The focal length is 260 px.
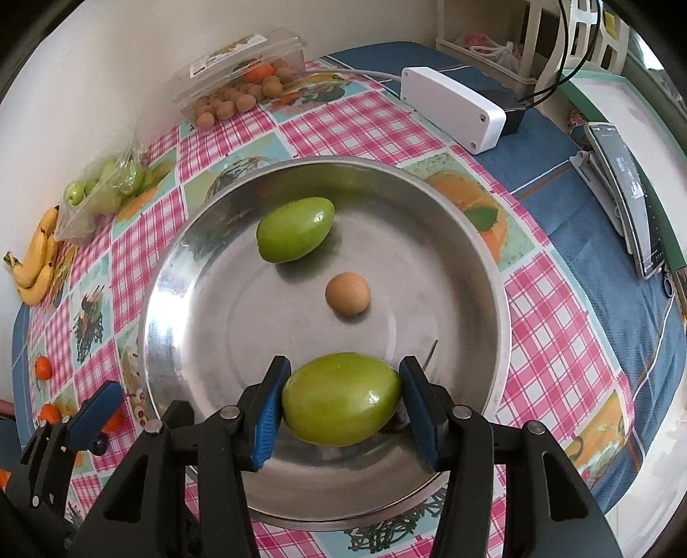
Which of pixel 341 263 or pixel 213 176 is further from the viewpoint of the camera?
pixel 213 176

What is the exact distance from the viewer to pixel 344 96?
233 mm

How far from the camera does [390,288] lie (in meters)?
0.161

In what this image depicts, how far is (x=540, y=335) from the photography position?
13.4 centimetres

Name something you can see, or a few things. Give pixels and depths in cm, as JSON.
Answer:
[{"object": "steel tray", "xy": [485, 266], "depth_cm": 12.4}, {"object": "green fruit", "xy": [341, 399], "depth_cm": 8.7}]

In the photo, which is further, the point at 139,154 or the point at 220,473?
the point at 139,154

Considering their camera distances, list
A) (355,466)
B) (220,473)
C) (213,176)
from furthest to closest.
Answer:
(213,176) → (355,466) → (220,473)

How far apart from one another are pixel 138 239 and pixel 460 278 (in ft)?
0.980

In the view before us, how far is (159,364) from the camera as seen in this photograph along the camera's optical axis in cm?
14.3

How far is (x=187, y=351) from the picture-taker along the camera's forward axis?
0.162 meters

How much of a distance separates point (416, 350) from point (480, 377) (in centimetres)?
4.2

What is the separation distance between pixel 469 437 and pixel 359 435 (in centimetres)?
4.2

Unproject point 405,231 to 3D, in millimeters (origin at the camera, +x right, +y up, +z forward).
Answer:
(41, 40, 163)

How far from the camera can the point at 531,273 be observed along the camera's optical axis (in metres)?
0.149

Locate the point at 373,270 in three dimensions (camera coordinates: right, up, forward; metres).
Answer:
(0.020, 0.015, 0.166)

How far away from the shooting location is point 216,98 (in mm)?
226

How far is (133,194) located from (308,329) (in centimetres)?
31.1

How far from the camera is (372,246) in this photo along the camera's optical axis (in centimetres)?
17.1
